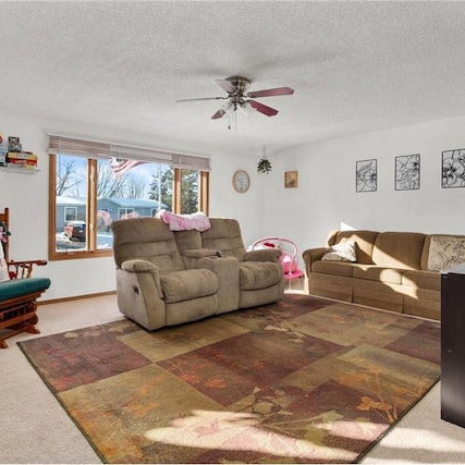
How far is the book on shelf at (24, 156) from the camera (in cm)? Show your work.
Edge pixels: (6, 154), (37, 156)
True size ≈ 33.9 cm
Size in the image = sqrt((37 - 6)^2 + (156 - 154)^2) = 31 px
Focal length ≈ 360 px
Distance from the camera = focal length * true size / size in the image = 360 * 33.9 / 31 = 393.7 cm
